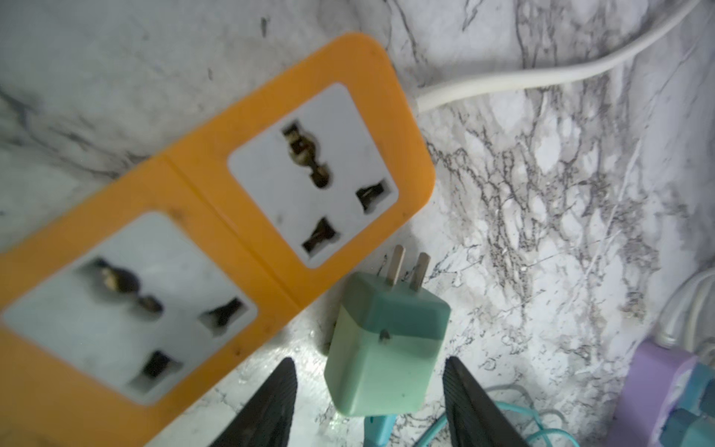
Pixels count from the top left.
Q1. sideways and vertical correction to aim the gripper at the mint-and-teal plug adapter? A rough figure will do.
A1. 8 millimetres to the right; 9 millimetres up

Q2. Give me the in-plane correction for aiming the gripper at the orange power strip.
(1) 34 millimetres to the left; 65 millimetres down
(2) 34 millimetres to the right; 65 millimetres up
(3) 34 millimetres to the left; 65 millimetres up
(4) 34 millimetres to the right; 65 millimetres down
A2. 3

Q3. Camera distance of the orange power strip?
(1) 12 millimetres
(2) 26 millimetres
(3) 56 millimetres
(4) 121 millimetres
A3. 3

